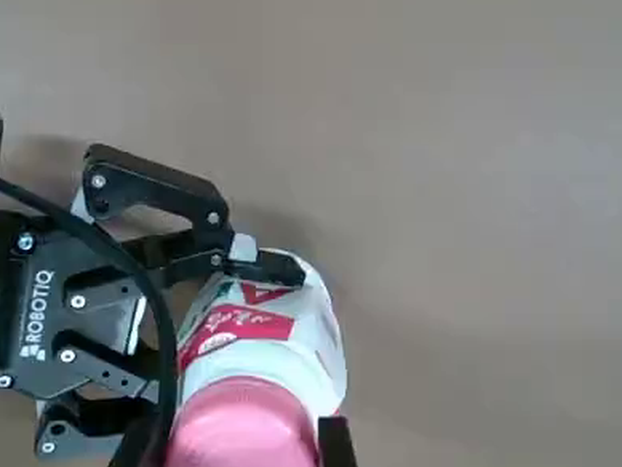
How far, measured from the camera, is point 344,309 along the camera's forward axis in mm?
357

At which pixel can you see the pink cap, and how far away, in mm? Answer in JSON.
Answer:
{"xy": [242, 463], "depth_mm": 138}

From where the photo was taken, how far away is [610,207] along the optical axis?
36.4 cm

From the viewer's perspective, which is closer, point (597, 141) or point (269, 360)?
point (269, 360)

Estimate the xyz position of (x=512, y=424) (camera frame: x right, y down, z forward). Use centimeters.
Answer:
(11.5, 11.0, 36.3)

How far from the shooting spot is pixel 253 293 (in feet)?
0.701

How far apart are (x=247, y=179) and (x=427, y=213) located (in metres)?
0.105

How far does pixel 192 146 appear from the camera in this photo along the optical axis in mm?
350

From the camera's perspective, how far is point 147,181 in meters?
0.218

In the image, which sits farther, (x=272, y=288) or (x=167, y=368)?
(x=272, y=288)

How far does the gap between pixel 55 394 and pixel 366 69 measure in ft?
0.785

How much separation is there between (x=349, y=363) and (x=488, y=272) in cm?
9.5

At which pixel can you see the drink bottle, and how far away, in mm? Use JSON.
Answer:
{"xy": [267, 325], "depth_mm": 183}

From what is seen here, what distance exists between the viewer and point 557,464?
36.5 cm

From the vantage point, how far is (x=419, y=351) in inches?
14.15

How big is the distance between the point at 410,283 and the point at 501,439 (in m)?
0.104

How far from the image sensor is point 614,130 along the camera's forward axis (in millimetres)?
363

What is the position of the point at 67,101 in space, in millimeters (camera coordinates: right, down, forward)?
(-139, -76, 346)

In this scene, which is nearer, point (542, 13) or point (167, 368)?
point (167, 368)
